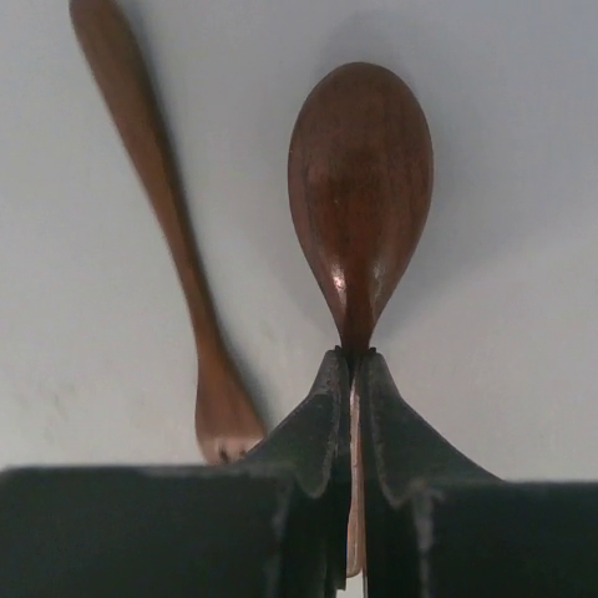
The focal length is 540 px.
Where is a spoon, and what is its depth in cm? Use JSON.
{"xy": [359, 156], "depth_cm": 11.4}
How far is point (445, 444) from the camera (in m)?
0.085
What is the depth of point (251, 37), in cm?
11.8
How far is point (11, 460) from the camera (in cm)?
20.9
